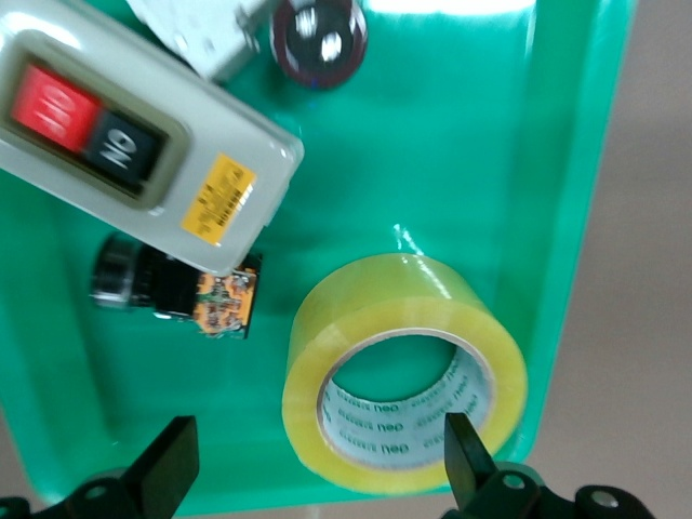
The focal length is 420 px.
Input: Along the gripper's axis, how far is the tape at (x=406, y=373) ahead of the jaws?
[a] 20.5 centimetres [b] 12.1 centimetres [c] 7.2 centimetres
Output: c
Input: Could you tell me how far to the left or right the tape at (x=406, y=373) is from the fingers?
[a] 4.2 centimetres to the left [b] 4.2 centimetres to the right
Output: b
